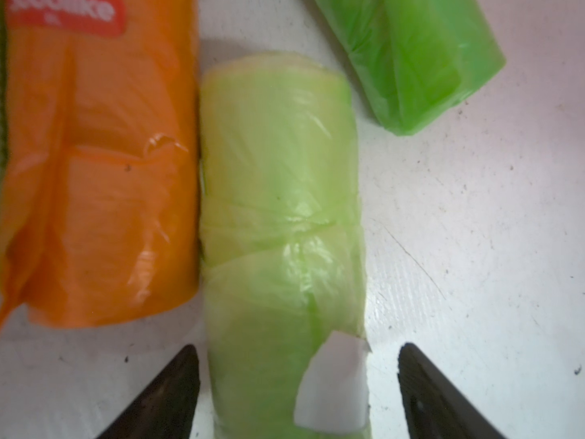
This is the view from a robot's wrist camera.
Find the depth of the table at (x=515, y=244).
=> 15.1 centimetres
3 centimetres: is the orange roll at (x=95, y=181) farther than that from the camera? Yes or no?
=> yes
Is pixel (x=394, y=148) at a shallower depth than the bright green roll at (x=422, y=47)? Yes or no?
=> no
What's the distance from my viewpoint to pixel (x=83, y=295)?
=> 6.2 centimetres
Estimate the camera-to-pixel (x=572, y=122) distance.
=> 15.7 centimetres
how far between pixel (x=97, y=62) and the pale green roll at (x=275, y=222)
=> 5.3 centimetres
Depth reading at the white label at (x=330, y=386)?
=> 7.3 centimetres
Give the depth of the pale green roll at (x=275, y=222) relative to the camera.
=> 6.8 centimetres
